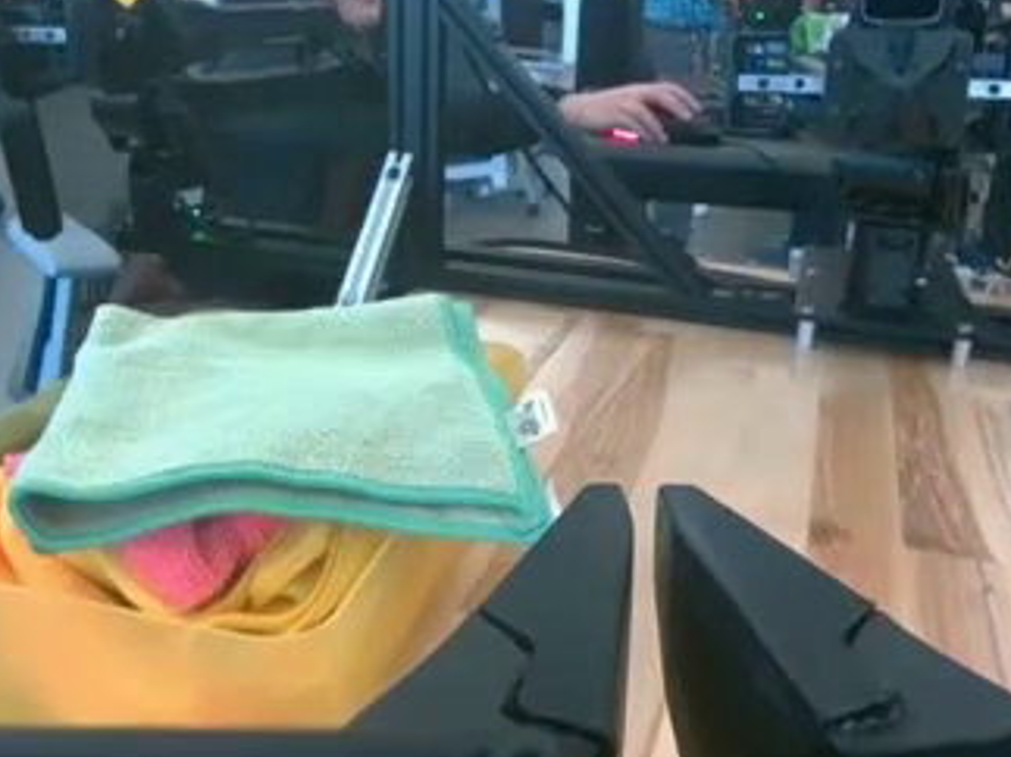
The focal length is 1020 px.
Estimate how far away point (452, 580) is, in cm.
42.4
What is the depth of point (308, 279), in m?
0.876
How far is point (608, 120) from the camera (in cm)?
118.5
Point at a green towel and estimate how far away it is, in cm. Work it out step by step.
Position in the image: (320, 414)
Edge pixels: (49, 428), (509, 416)
Size in the image = √((509 - 49)² + (428 - 416)²) = 460 px
Actual size ≈ 16.2 cm
Distance = focal length · actual size / size in the image = 1020 · 16.2 / 460 = 35.9 cm
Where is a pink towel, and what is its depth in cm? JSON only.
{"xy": [186, 561], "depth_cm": 32.8}
